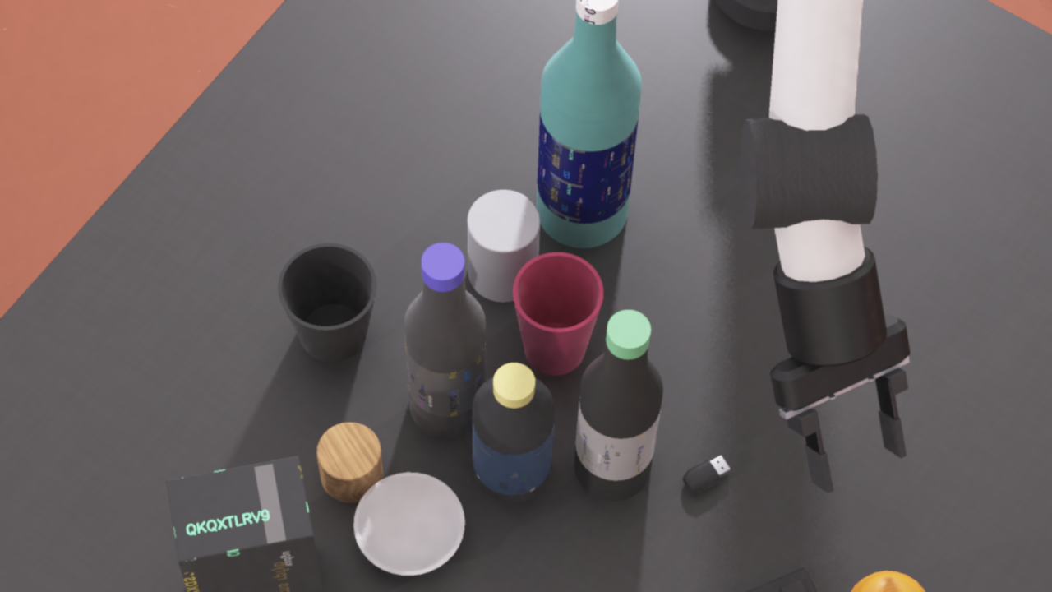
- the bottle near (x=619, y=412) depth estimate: 1.63 metres
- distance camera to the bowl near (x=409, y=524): 1.75 metres
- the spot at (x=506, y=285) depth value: 1.82 metres
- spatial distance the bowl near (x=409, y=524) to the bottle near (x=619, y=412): 0.21 metres
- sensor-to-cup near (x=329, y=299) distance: 1.83 metres
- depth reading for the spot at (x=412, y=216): 1.88 metres
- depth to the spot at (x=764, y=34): 1.97 metres
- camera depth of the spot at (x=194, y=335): 1.83 metres
